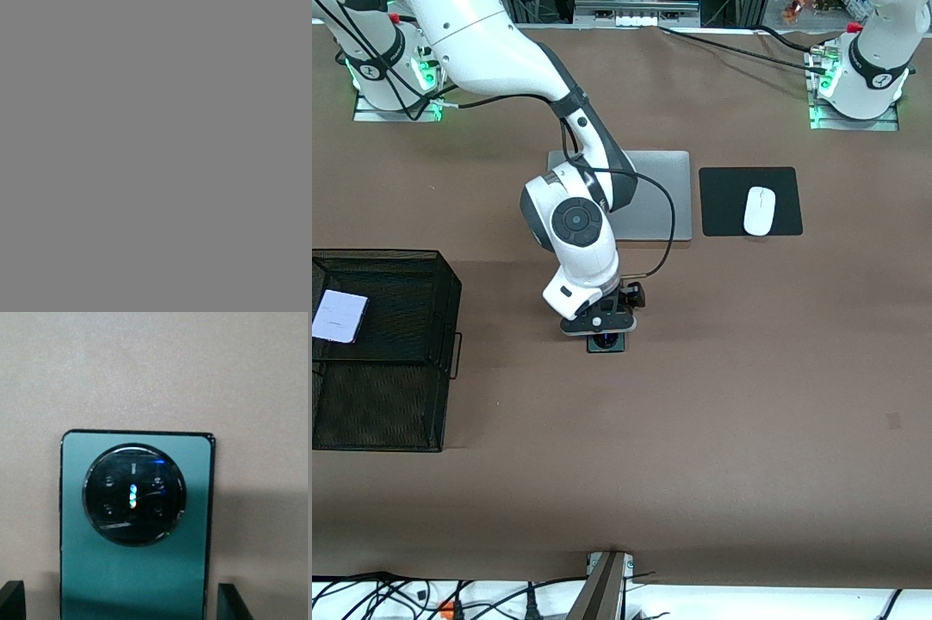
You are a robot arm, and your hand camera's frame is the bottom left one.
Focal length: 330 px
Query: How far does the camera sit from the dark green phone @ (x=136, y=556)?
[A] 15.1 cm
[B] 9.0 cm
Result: [A]
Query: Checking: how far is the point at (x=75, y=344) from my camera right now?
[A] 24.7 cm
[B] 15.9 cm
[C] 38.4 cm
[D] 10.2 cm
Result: [B]
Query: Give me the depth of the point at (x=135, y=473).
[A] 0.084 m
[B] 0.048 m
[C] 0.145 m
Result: [C]
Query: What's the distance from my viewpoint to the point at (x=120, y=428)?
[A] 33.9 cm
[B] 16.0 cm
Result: [B]
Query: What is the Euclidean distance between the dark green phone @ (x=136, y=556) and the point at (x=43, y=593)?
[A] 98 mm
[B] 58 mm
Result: [B]
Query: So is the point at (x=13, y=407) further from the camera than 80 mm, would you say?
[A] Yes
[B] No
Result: [A]
